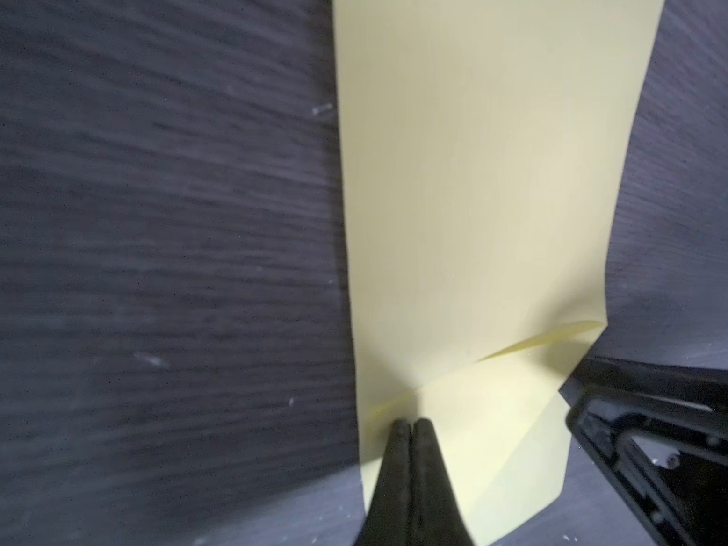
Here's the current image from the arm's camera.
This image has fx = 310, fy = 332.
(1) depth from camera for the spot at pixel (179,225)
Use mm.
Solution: That's 62 mm.
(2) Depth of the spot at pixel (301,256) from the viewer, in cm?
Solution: The camera is 7.0 cm from the spot at pixel (301,256).
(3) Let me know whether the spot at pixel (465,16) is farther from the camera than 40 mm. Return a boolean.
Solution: true
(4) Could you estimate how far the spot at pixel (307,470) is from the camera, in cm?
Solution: About 9.0 cm from the camera.
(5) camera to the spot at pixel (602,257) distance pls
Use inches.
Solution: Its depth is about 4.0 in.
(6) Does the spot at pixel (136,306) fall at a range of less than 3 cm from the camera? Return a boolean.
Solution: false
